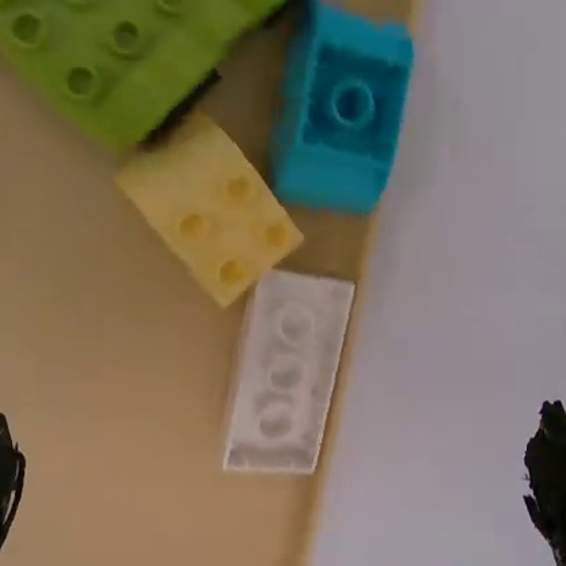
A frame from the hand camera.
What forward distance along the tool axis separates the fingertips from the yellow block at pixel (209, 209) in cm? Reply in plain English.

Along the tool axis, the yellow block at pixel (209, 209) sits beyond the tool tip by 6.6 centimetres.

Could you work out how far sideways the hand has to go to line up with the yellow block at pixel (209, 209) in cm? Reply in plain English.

Measured sideways from the fingers, the position of the yellow block at pixel (209, 209) is 1.6 centimetres left.

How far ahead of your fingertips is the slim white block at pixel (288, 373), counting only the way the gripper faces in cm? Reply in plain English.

The along-axis distance from the fingertips to the slim white block at pixel (288, 373) works out to 6.5 centimetres.

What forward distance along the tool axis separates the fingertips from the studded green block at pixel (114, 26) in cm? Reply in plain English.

Counting only the direction the gripper points, the studded green block at pixel (114, 26) is ahead of the jaw tips by 7.1 centimetres.

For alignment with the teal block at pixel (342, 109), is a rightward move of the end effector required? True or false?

true

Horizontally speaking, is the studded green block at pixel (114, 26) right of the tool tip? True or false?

false

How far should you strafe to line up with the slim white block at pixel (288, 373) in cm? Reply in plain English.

To line the gripper up with the slim white block at pixel (288, 373), it needs to move 0.6 centimetres right.

